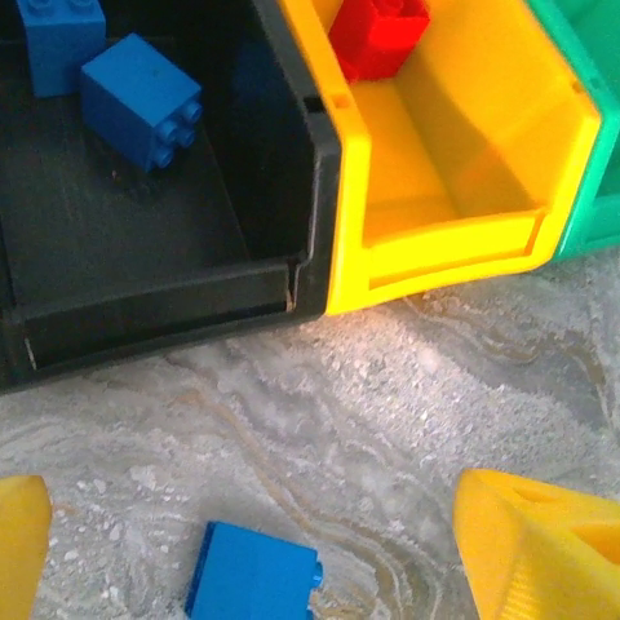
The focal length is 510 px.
1. If the red plastic brick near (373, 32) and the blue brick near (141, 102) were packed in a box in reverse order from how the photo shows them, which side would the red plastic brick near (373, 32) be on, right or left?
left
2. To put a marker next to the red plastic brick near (373, 32) on the side nearest the blue brick near (141, 102), should it go on the left or right of the red plastic brick near (373, 32) in the photo?
left
3. Should the camera pan left to bring the black bin near (84, 258) to the centre of the shot?
yes
4. In a selfie-style mirrored version of this photo, is the black bin near (84, 258) on the right side?
yes
